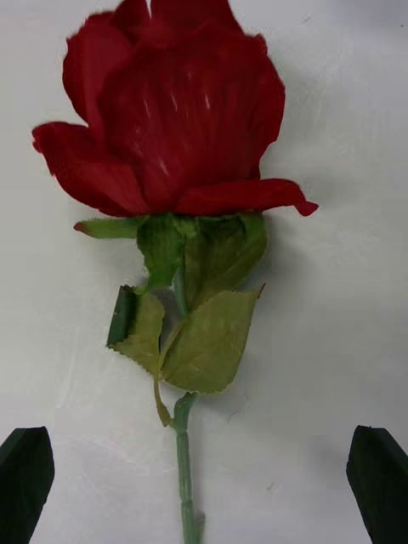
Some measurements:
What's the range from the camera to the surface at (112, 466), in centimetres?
15.9
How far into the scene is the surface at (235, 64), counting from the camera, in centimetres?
9.5
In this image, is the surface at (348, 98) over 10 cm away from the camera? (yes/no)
yes
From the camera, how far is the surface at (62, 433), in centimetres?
16.4
